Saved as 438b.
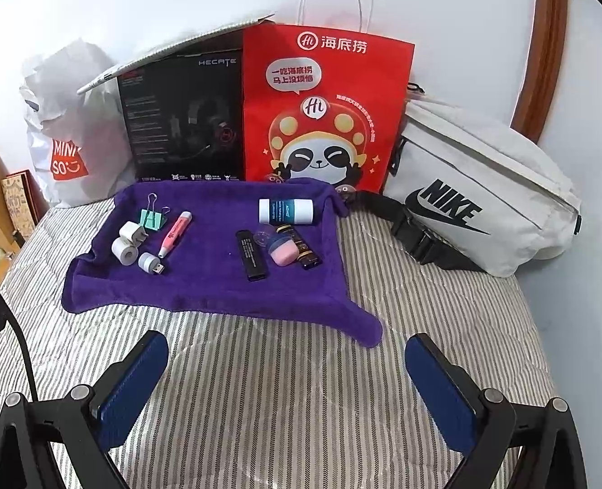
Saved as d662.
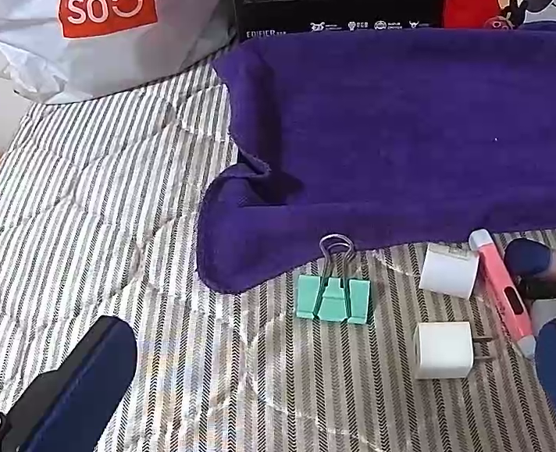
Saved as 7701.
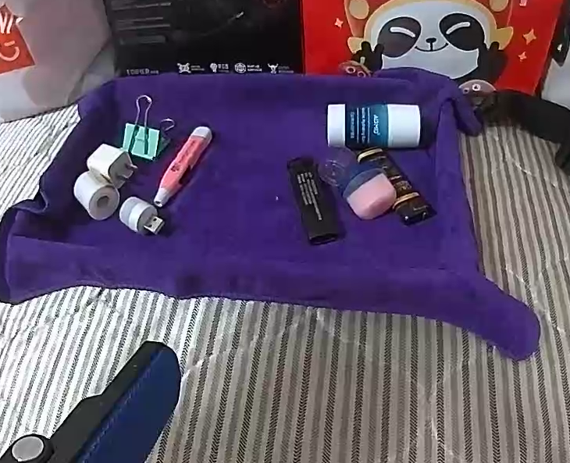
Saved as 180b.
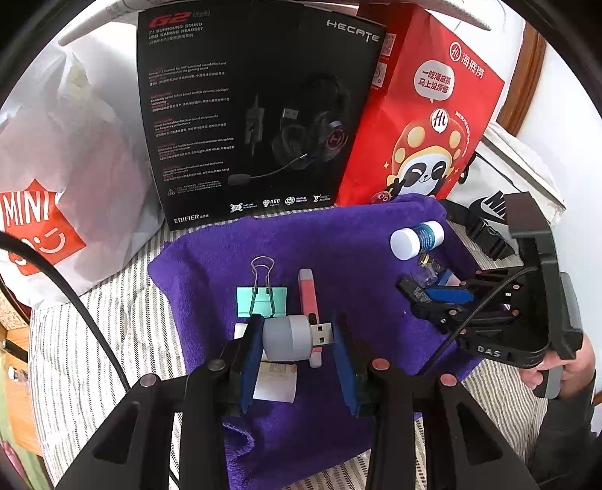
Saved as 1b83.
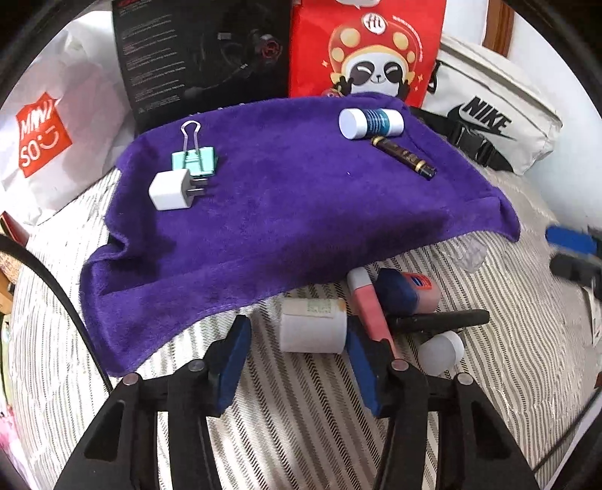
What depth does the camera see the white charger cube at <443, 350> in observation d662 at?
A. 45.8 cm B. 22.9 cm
B.
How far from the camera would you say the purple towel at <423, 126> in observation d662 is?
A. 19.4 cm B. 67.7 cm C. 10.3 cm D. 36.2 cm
D.
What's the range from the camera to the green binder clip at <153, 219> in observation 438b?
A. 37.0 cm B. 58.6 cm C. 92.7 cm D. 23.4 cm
A.
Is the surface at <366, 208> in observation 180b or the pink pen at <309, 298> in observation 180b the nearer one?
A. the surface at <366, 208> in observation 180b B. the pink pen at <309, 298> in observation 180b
B.
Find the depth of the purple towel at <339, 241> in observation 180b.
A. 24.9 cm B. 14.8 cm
A.
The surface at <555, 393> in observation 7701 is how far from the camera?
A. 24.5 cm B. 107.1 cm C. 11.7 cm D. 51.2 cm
A.
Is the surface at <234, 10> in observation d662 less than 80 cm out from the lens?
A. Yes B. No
A.
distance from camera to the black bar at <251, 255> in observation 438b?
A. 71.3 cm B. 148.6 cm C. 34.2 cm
C.
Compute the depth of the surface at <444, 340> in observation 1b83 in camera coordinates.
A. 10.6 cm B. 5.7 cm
A.
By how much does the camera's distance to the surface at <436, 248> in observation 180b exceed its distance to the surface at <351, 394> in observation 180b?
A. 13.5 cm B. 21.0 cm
B.
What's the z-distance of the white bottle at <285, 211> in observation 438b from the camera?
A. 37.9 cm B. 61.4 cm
A.
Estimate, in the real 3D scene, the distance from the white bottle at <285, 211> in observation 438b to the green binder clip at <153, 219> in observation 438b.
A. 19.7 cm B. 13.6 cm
A.
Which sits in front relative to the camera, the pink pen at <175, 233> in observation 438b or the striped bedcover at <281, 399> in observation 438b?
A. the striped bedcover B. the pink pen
A.
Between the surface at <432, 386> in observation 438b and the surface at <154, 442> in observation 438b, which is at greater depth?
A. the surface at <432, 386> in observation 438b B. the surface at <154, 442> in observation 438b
B.
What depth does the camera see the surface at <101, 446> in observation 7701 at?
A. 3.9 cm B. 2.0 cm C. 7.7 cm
C.
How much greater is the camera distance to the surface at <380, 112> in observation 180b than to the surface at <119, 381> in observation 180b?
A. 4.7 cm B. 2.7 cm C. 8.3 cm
A.
